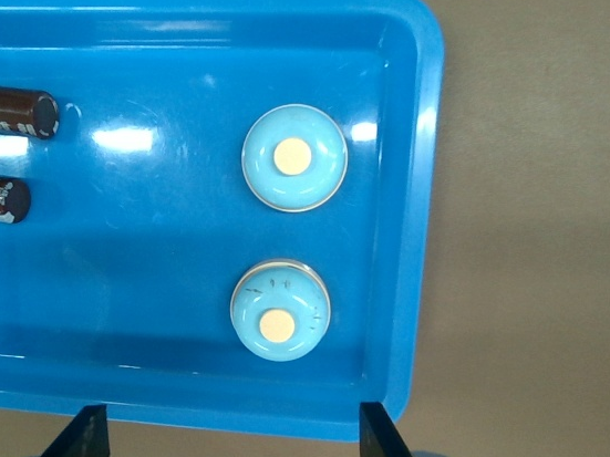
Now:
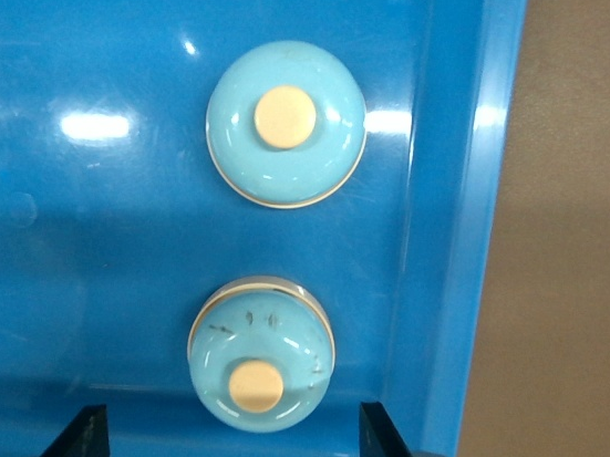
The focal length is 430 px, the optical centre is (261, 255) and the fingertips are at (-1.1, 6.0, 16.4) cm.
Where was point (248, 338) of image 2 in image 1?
[272, 296]
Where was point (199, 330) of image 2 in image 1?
[239, 291]
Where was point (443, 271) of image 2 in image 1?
[398, 250]
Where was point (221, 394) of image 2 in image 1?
[254, 332]
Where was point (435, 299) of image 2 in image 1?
[395, 269]
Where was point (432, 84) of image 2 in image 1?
[390, 127]
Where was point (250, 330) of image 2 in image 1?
[273, 290]
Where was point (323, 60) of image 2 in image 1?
[316, 118]
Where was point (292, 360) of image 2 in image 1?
[300, 309]
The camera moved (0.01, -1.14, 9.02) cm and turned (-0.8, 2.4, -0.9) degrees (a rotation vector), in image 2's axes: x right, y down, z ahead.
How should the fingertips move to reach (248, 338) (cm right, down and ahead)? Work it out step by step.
Match in image 1: (272, 296)
Lens distortion: small
Without the rotation = (272, 296) rotated by (0.8, -2.4, 0.9) degrees = (253, 290)
Shift in y = 290 - 338 = -48 px
Pixels from centre = 290 - 255 = 35 px
Depth = (focal length * move down - pixels from centre * move ahead) / shift = (430 * (-1.14) - 35 * 9.02) / (-48) = (-490.2 - 315.7) / (-48) = -805.9 / (-48) = 16.8 cm
Right of the camera = (x - centre x) * depth / focal length = (248 - 261) * 16.8 / 430 = -0.5 cm
Down from the camera = (y - centre y) * depth / focal length = (338 - 255) * 16.8 / 430 = 3.2 cm
From the fingertips = (right, down, depth) - fingertips = (-0.5, 3.2, 16.8) - (-1.1, 6.0, 16.4) = (0.6, -2.8, 0.4) cm
Between the fingers? no
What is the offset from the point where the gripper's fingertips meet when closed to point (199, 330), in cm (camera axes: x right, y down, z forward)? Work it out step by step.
Match in image 1: (239, 291)
Lens distortion: small
Without the rotation = (239, 291) rotated by (0.8, -2.4, 0.9) degrees = (220, 285)
Shift in y = 285 - 330 = -45 px
Pixels from centre = 285 - 255 = 30 px
Depth = (focal length * move down - pixels from centre * move ahead) / shift = (430 * (-1.14) - 30 * 9.02) / (-45) = (-490.2 - 270.6) / (-45) = -760.8 / (-45) = 16.9 cm
Right of the camera = (x - centre x) * depth / focal length = (199 - 261) * 16.9 / 430 = -2.4 cm
Down from the camera = (y - centre y) * depth / focal length = (330 - 255) * 16.9 / 430 = 2.9 cm
From the fingertips = (right, down, depth) - fingertips = (-2.4, 2.9, 16.9) - (-1.1, 6.0, 16.4) = (-1.3, -3.1, 0.5) cm
Between the fingers? no
